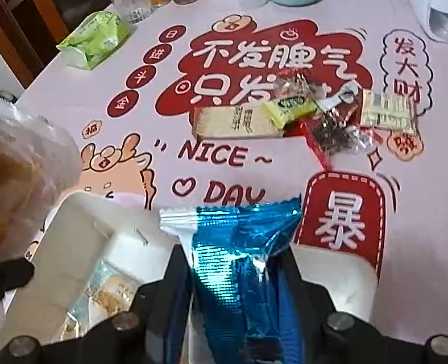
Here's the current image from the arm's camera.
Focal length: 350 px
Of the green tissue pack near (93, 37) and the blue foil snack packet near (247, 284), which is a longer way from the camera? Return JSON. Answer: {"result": "green tissue pack"}
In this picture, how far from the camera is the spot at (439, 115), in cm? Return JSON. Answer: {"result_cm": 40.8}
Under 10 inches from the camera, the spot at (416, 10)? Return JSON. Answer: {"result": false}
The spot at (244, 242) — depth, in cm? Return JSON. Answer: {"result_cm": 11.1}
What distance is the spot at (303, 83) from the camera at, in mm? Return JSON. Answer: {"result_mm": 462}
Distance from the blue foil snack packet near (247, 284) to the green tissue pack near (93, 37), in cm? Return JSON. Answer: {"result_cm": 68.9}
